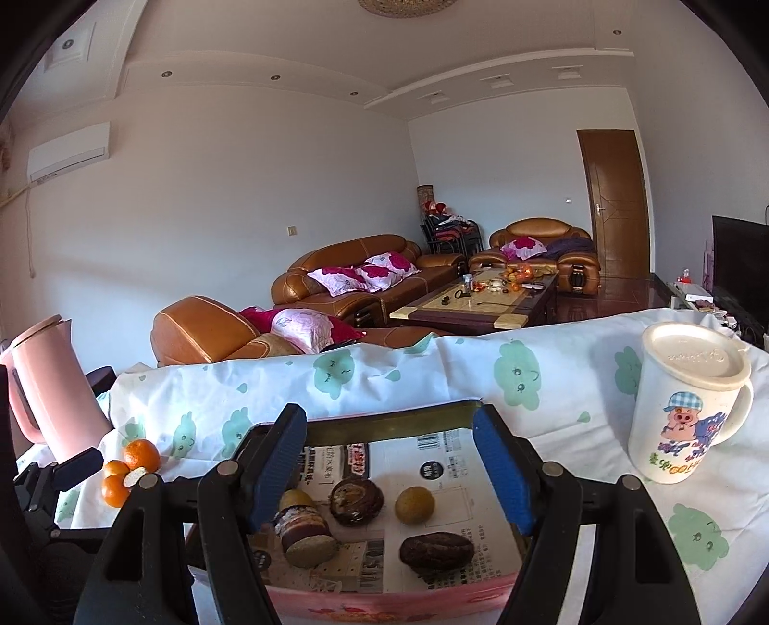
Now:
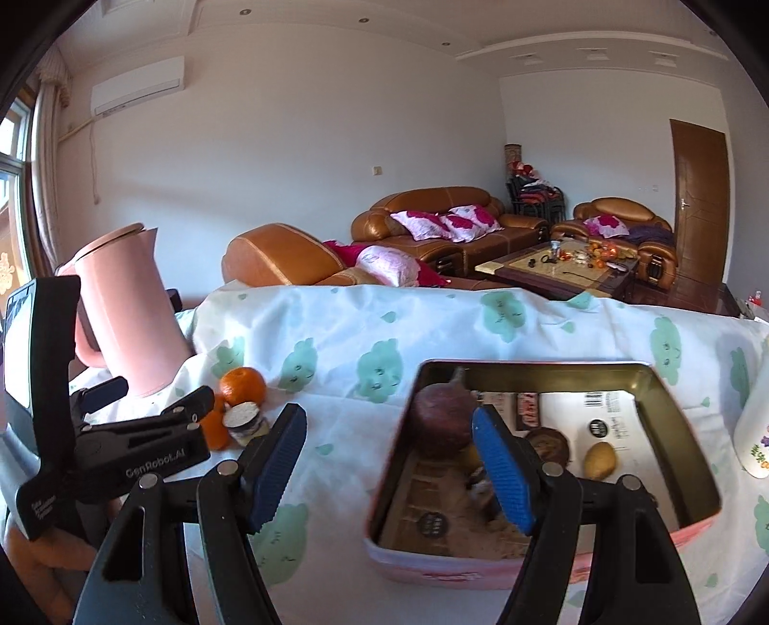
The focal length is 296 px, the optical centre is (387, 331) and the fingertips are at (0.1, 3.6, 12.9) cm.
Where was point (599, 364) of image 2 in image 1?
[417, 409]
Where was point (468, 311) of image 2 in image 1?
[302, 375]
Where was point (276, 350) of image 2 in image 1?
[168, 424]
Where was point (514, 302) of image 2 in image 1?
[347, 359]
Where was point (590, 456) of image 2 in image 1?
[398, 501]
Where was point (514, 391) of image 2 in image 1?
[344, 443]
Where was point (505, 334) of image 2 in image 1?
[333, 392]
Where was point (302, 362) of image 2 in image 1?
[186, 432]
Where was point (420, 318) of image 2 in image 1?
[264, 387]
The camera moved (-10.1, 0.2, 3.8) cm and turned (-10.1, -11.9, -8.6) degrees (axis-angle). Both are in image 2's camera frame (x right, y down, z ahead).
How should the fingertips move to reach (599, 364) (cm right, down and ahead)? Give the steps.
In image 1: (417, 409)
Lens distortion: too large to triangulate
Depth by eye ≈ 18.6 cm
Right of the camera ≈ 16.4 cm
Down from the camera ≈ 2.6 cm
Offset = (right, down, depth) - fingertips = (16.4, 2.6, 18.6) - (0.1, 3.6, 12.9) = (16.3, -1.0, 5.7) cm
Between the fingers? no
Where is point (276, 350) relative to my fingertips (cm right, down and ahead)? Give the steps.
In image 1: (168, 424)
Lens distortion: too large to triangulate
Depth by eye ≈ 31.7 cm
Right of the camera ≈ -12.6 cm
Down from the camera ≈ 2.2 cm
Offset = (right, down, depth) - fingertips = (-12.6, 2.2, 31.7) - (0.1, 3.6, 12.9) = (-12.7, -1.4, 18.8) cm
Between the fingers? no
